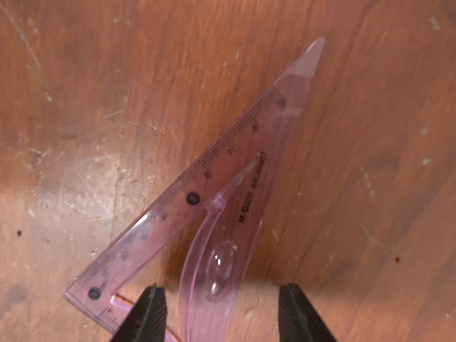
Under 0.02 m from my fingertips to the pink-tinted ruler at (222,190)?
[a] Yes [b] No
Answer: b
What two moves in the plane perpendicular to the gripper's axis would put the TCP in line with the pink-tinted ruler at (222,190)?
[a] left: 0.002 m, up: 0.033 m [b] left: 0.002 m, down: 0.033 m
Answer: a
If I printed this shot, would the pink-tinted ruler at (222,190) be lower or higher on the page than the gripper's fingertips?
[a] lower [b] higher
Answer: b
